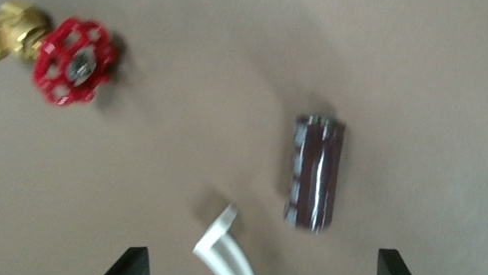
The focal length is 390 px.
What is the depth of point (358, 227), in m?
0.246
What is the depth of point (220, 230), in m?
0.236
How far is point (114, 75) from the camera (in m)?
0.244
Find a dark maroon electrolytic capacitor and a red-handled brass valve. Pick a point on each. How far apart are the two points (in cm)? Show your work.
Dark maroon electrolytic capacitor: at (313, 172), depth ≈ 21.4 cm
Red-handled brass valve: at (66, 59), depth ≈ 20.1 cm
Offset across the image ≈ 14.4 cm
Depth offset = 21.4 - 20.1 = 1.3 cm
Distance = sqrt(offset across the image^2 + depth offset^2) = sqrt(14.4^2 + 1.3^2) = 14.5 cm
